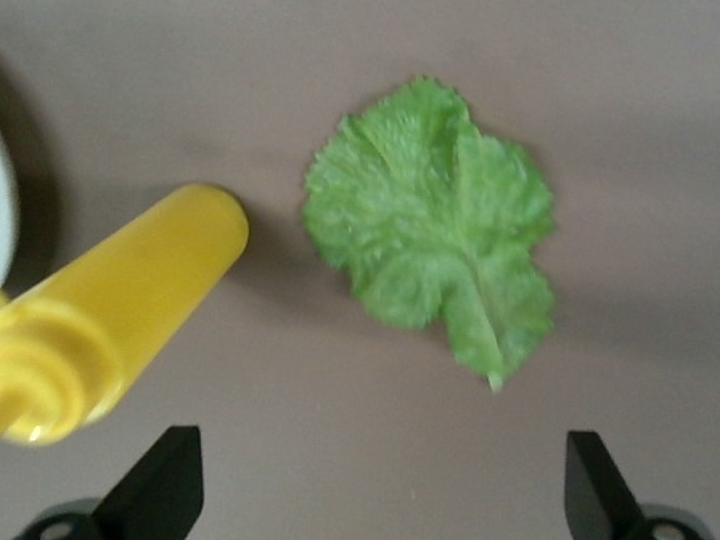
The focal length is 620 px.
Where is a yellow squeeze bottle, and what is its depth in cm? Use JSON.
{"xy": [57, 359], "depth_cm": 18.6}
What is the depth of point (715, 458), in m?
0.365
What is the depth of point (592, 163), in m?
0.310
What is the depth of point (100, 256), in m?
0.232
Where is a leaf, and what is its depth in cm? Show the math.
Position in the image: (431, 208)
Opposite edges: (334, 136), (550, 320)
Span in the image = sqrt((550 - 334)^2 + (320 - 136)^2) = 284 px
True span ≈ 14.8 cm
Depth = focal length * true span / span in the image = 620 * 14.8 / 284 = 32.3 cm
